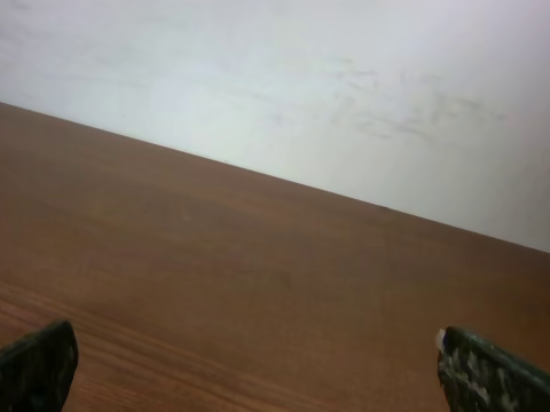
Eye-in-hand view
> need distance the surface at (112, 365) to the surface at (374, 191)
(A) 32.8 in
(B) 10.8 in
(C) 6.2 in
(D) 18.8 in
D
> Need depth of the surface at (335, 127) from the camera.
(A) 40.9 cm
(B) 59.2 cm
B
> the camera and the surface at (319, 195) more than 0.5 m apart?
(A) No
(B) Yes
B
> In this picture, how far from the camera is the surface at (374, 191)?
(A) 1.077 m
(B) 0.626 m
B
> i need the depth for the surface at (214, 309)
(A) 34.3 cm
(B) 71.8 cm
A
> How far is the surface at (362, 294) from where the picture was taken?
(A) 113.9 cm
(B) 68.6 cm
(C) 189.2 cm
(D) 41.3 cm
D
